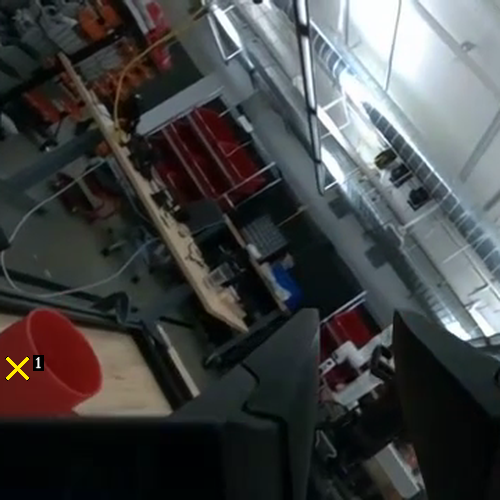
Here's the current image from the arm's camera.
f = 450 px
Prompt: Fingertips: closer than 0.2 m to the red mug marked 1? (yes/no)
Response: no

